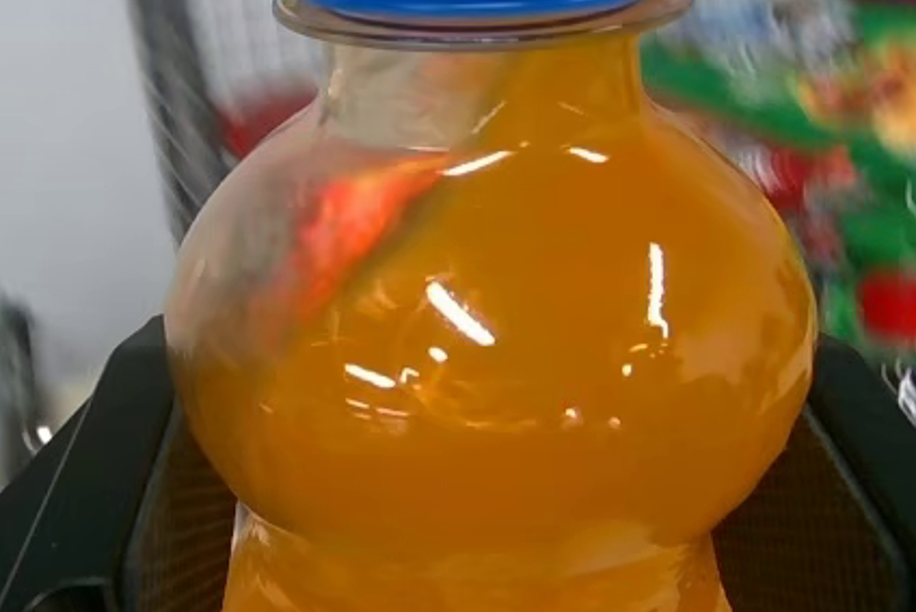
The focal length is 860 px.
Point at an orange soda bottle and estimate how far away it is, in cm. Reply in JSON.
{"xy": [493, 327], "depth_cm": 6.2}
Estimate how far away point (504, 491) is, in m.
0.062
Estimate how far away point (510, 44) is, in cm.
6.1
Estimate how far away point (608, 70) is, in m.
0.064
